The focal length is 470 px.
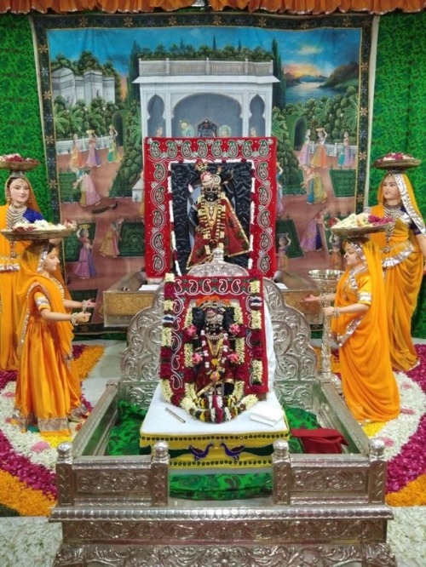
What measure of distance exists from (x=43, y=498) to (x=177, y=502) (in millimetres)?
1280

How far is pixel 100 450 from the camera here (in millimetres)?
2756

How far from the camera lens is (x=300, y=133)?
6.20 metres

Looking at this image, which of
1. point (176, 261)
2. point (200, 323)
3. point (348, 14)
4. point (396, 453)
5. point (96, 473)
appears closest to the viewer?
point (96, 473)

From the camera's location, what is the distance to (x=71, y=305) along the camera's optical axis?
4.12 meters

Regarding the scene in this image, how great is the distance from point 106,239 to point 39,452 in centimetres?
331

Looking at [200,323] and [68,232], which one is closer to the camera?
[200,323]

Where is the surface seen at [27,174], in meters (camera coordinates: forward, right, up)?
(6.18, -2.42, 1.43)

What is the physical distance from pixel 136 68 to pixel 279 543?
5599 millimetres

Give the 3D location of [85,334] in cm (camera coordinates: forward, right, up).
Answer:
(647, -174, -69)

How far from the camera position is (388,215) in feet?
17.5

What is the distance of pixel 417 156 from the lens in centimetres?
612

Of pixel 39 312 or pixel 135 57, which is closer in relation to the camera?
pixel 39 312

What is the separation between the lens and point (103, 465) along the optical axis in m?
2.18

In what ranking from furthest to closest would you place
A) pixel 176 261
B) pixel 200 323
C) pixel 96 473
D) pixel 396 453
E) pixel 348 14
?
pixel 348 14 → pixel 176 261 → pixel 396 453 → pixel 200 323 → pixel 96 473

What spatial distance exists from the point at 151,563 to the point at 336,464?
3.19 ft

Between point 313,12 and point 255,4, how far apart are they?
0.71 metres

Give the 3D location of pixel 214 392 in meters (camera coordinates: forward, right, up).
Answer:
(2.82, 0.01, -0.65)

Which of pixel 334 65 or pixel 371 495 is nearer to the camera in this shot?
pixel 371 495

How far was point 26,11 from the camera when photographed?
550 centimetres

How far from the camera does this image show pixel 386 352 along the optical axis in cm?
399

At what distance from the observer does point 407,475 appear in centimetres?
328

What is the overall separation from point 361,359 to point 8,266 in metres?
3.86
